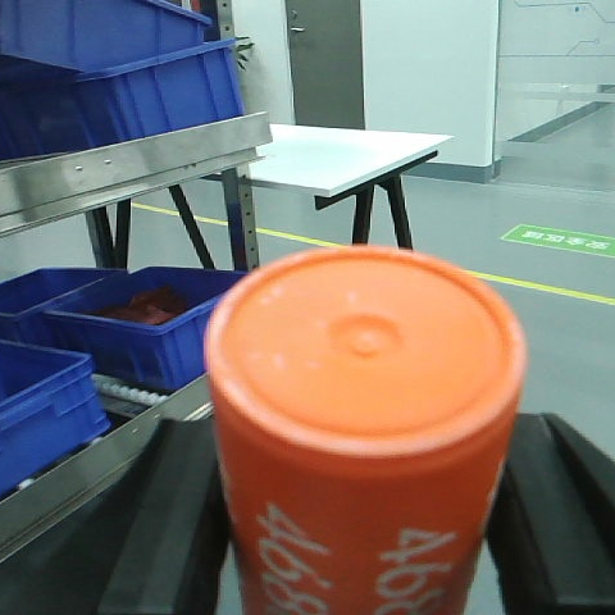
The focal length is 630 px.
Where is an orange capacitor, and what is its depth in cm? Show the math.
Pixel: (369, 386)
Edge pixels: (215, 430), (511, 430)
Size in the image = 511 - 215 = 296 px
Physical size ~ 3.8 cm
Depth = focal length * physical size / size in the image = 630 * 3.8 / 296 = 8.1 cm
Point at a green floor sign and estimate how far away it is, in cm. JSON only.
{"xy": [587, 245], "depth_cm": 285.1}
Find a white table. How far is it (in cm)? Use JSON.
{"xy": [338, 153], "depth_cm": 186.3}
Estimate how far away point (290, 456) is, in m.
0.074
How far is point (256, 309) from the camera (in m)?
0.090
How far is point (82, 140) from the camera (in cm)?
122.9
